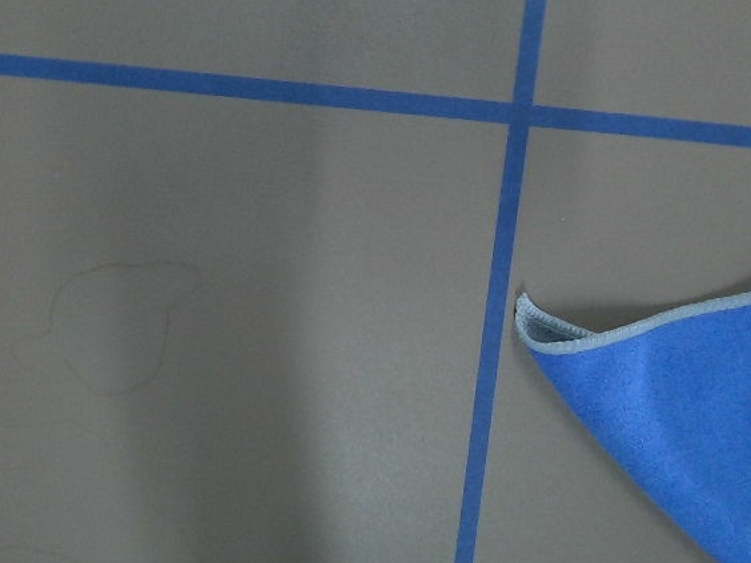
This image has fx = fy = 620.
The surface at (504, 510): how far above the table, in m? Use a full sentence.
Measured up from the table, the surface at (504, 510) is at 0.000 meters.
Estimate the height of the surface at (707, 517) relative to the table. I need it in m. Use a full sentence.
The surface at (707, 517) is 0.019 meters above the table.
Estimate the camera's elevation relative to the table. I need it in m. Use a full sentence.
The camera is 0.313 meters above the table.
